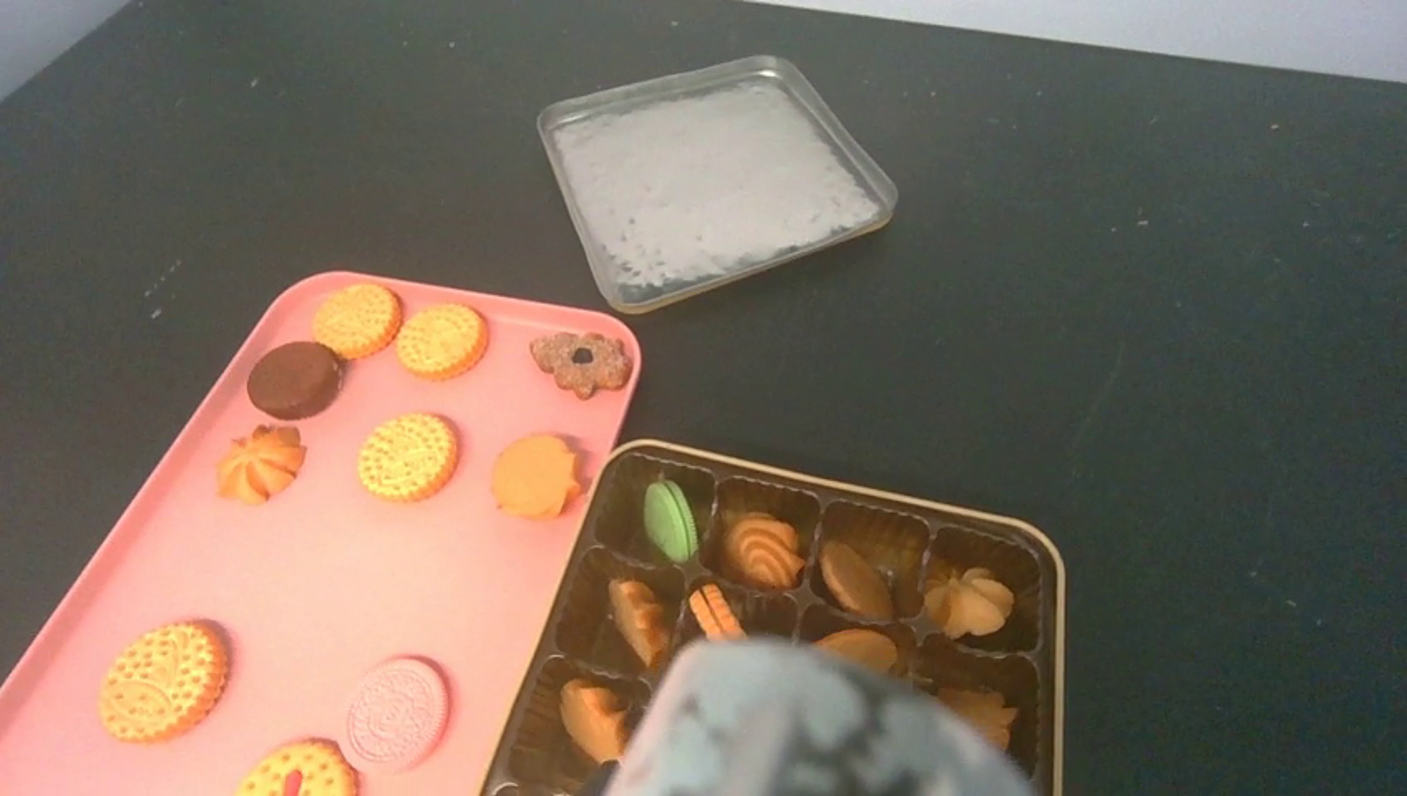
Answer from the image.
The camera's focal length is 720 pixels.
Query: Can you estimate how wide the golden dotted round @ (442, 344) actually is?
Result: Approximately 49 mm.
Query: From the camera's point of view, which is nearer: the pink cookie @ (397, 713) or the golden dotted round @ (442, 344)?
Result: The pink cookie.
